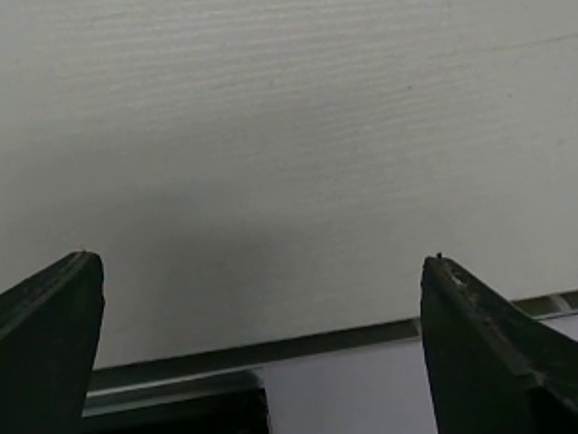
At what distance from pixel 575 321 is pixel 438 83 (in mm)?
105

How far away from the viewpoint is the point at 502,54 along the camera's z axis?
0.795 ft

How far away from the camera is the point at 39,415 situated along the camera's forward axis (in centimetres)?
11.4

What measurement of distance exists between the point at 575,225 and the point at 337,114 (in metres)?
0.096

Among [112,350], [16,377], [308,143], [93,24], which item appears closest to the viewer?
[16,377]

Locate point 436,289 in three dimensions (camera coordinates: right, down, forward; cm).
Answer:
(2.6, 1.3, 13.4)

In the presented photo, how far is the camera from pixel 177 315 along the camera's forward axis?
0.871 ft

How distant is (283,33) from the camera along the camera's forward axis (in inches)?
9.20

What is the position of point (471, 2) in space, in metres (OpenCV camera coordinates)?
(0.058, -0.068, 0.235)

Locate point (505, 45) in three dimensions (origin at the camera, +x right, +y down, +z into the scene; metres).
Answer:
(0.070, -0.056, 0.241)

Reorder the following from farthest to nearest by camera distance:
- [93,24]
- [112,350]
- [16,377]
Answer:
1. [112,350]
2. [93,24]
3. [16,377]

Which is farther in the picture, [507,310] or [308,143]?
[308,143]

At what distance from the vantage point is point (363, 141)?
0.249 metres

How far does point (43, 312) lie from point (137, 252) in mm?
141

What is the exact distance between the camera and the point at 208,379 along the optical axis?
0.276 metres

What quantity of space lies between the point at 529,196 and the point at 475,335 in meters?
0.168

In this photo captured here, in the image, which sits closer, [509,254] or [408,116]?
[408,116]

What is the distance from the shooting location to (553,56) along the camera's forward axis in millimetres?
244

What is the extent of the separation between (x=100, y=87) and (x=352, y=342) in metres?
0.126

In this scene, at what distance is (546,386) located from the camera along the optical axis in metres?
0.082

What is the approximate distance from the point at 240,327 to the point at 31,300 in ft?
0.522

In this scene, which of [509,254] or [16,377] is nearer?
[16,377]

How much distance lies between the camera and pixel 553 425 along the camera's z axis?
0.245ft
